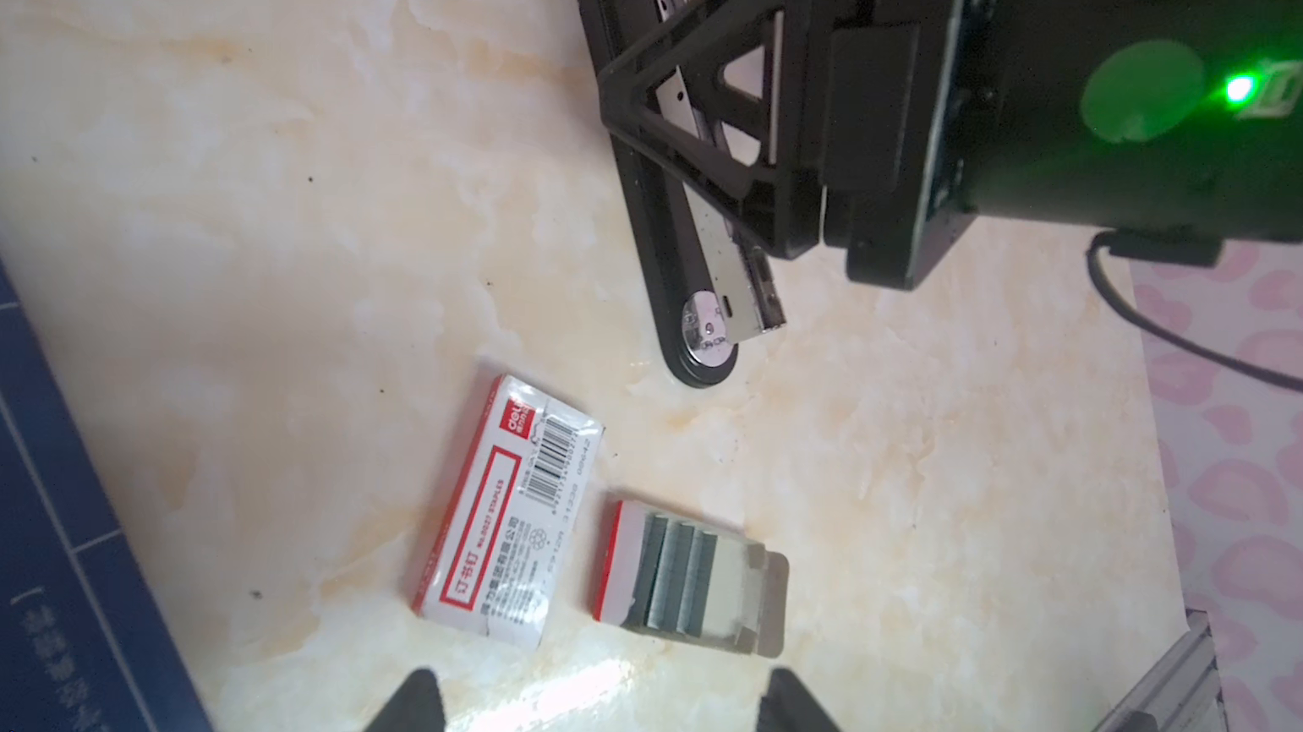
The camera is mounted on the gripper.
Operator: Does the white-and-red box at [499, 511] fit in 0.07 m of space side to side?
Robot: yes
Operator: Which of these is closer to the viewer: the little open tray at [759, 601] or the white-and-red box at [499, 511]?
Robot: white-and-red box
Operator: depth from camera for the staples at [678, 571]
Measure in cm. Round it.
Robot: 20
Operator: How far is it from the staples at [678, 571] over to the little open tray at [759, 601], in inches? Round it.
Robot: 2
